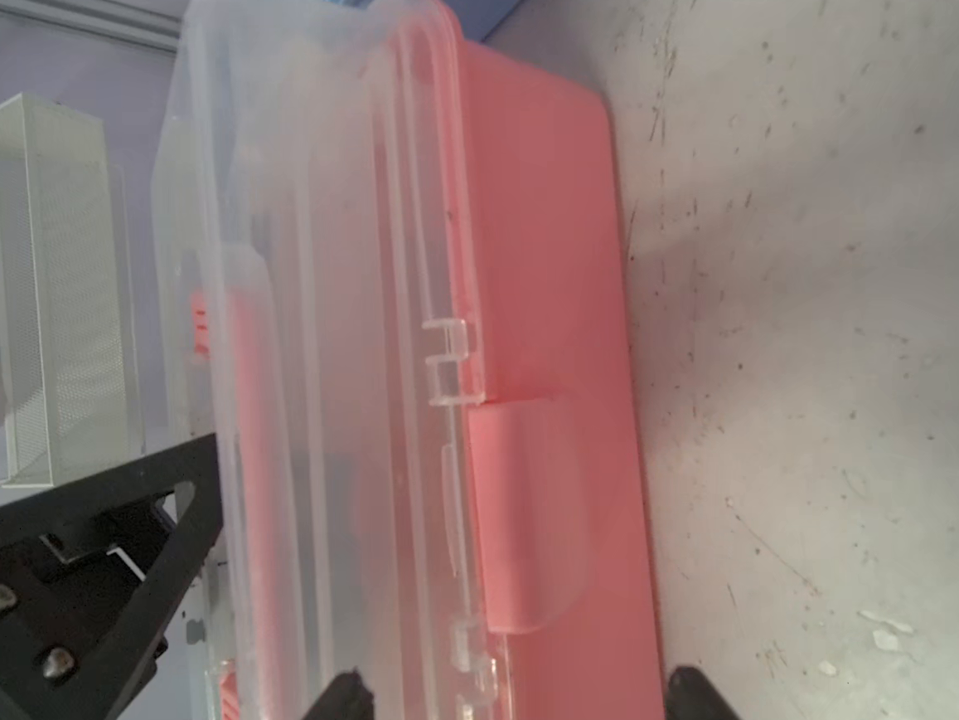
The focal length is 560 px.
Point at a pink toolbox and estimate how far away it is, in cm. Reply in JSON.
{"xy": [385, 183], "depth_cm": 13.6}
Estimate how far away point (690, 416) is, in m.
0.178
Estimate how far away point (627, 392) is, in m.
0.191
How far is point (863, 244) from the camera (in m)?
0.136
